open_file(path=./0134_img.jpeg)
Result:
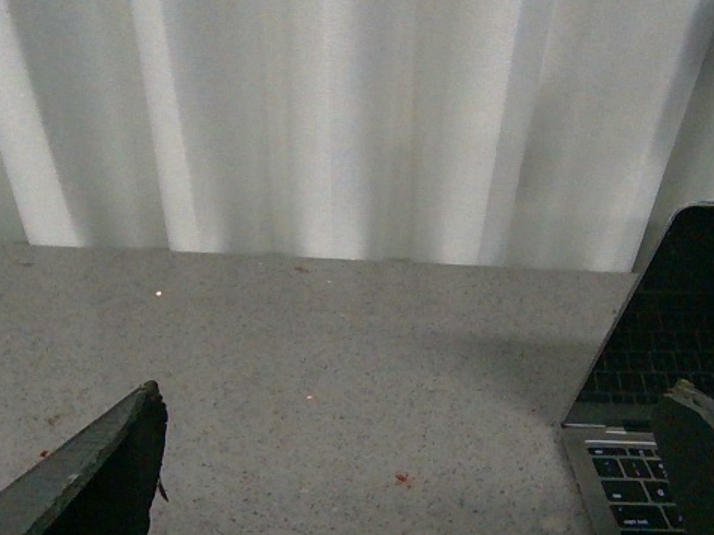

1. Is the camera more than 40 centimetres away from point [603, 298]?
yes
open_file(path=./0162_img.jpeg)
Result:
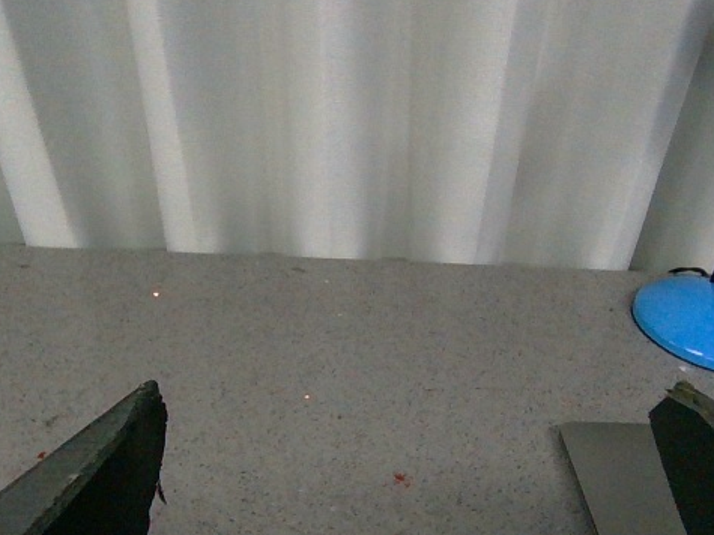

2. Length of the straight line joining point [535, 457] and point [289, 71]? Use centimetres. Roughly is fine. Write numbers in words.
thirty-nine centimetres
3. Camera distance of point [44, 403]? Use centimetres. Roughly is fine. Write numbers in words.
forty-four centimetres
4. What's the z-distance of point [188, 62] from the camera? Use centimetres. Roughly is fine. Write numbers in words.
fifty-four centimetres
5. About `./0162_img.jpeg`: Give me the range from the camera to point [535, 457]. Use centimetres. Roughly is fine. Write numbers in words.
forty-two centimetres
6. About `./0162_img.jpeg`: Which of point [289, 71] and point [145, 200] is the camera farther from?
point [145, 200]
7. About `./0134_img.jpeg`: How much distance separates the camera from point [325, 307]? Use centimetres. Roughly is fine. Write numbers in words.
fifty-seven centimetres
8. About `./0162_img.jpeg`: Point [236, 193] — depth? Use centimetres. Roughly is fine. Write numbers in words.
sixty-three centimetres
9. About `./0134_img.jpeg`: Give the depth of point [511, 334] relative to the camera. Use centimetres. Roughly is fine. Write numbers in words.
fifty-four centimetres
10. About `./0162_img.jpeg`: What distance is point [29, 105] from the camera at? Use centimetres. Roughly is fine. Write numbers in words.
fifty-seven centimetres
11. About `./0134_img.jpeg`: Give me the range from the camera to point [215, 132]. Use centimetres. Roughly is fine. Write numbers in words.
fifty-nine centimetres
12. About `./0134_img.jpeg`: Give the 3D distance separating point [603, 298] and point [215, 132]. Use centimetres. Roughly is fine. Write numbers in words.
forty-two centimetres
